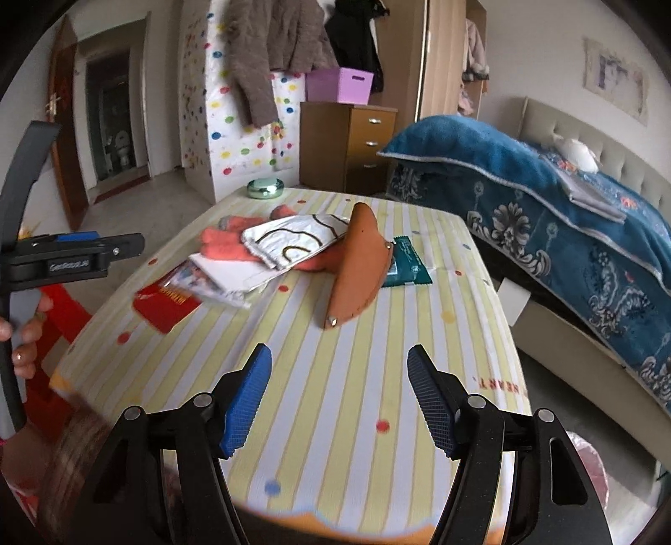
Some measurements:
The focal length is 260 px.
**Question:** What is the depth value of the green packet located at (405, 268)? Measure in cm.
**Answer:** 26.4

**Question:** Find the distance between the silver-white wrapper located at (294, 243) and the red packet located at (166, 304). Measure in cm.
**Answer:** 14.5

**Question:** Which one is less deep in the scene, the red packet located at (166, 304) or point (325, 159)?
**Answer:** red packet located at (166, 304)

**Question:** Tell which is farther away: the yellow striped table located at (378, 377) or the silver-white wrapper located at (294, 243).
**Answer:** silver-white wrapper

**Question:** From this vantage point, how far off is point (242, 176)? Measure in cm.
**Answer:** 136.4

**Question:** Is the orange pouch located at (357, 268) located more distant from the camera compared to point (387, 475)? (Y/N)
**Answer:** Y

**Question:** What depth does the camera see point (204, 155) at? Measure in cm.
**Answer:** 123.4

